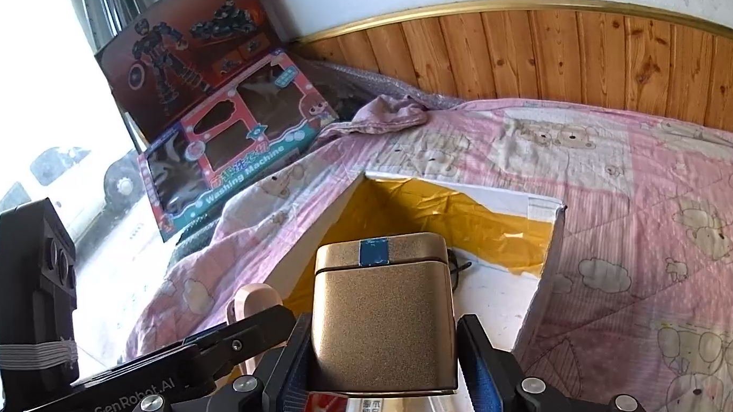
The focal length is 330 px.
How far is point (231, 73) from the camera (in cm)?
71.0
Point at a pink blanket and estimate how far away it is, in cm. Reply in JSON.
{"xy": [661, 227], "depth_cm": 32.2}
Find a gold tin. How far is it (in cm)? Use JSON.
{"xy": [383, 295], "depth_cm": 10.3}
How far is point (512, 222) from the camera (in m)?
0.305
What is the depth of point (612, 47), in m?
0.416
